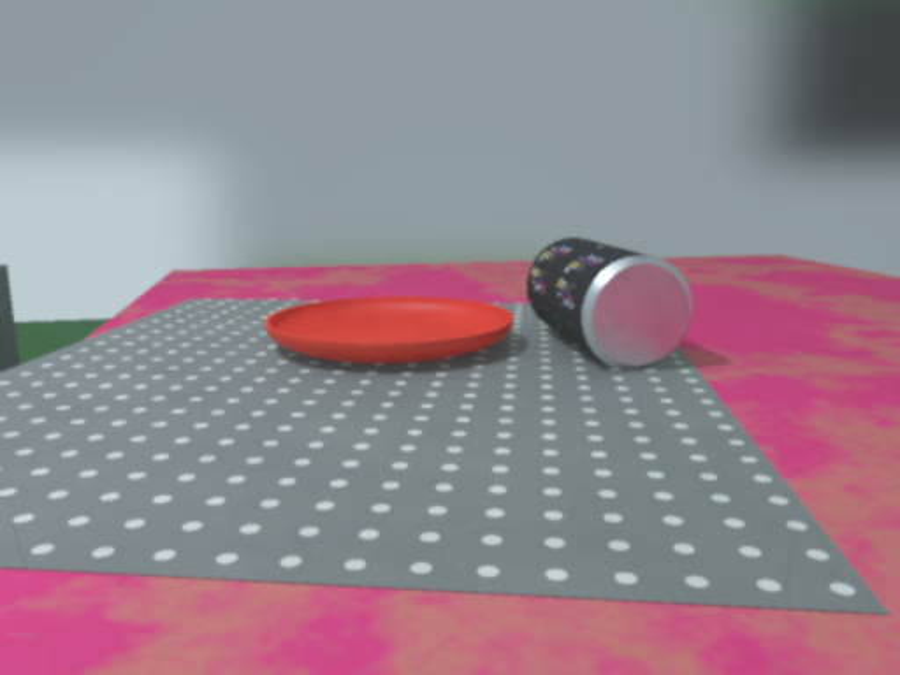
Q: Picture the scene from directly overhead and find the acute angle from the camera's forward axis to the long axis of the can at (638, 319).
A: Approximately 10°
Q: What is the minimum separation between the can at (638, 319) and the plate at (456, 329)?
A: Approximately 1.9 cm
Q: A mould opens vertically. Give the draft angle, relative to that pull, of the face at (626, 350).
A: Approximately 0°
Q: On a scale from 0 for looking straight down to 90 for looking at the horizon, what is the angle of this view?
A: Approximately 78°
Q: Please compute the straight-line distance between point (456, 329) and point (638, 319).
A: Approximately 15.2 cm
